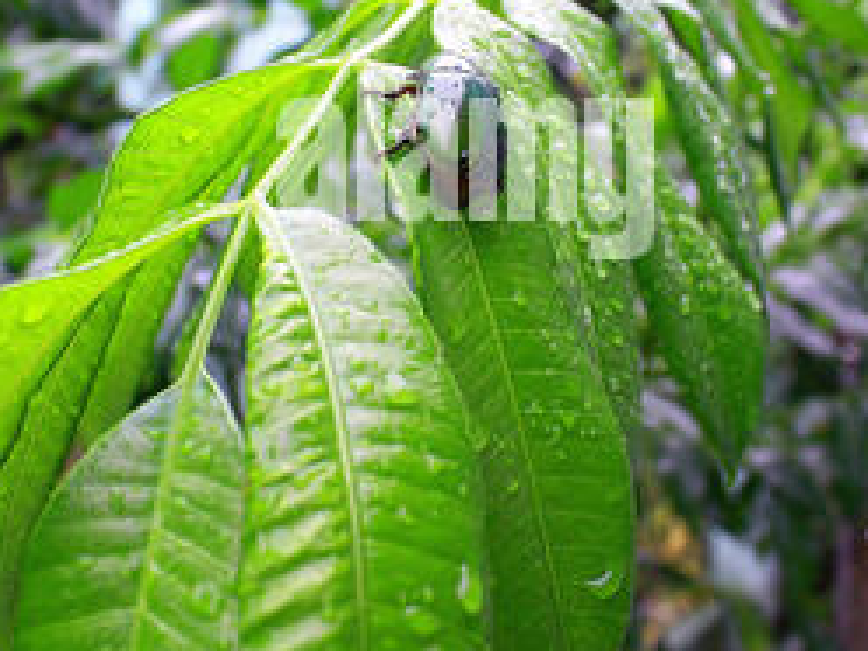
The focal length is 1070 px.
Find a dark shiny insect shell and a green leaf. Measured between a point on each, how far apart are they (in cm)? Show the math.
Dark shiny insect shell: pixel (456, 131), depth ≈ 14.9 cm
Green leaf: pixel (533, 407), depth ≈ 14.3 cm
Offset across the image ≈ 3.9 cm
Depth offset = 14.9 − 14.3 = 0.6 cm
Straight-line distance = √(offset across the image² + depth offset²) = √(3.9² + 0.6²) = 3.9 cm
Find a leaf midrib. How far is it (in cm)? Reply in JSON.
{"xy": [341, 442], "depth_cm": 12.3}
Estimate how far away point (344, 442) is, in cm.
12.4
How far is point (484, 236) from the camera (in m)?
0.154
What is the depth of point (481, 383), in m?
0.148
